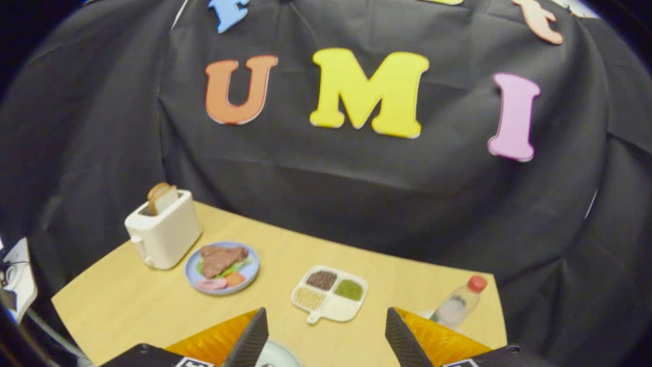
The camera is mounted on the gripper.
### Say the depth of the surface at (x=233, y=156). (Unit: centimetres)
81.9 cm

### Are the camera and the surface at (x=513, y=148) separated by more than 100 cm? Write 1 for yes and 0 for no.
0

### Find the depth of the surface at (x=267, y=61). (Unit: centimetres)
67.0 cm

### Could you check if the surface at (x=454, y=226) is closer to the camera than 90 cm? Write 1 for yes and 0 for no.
1

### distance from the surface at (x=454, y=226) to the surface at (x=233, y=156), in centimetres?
80.8 cm

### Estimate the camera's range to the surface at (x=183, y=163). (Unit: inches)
35.7 in

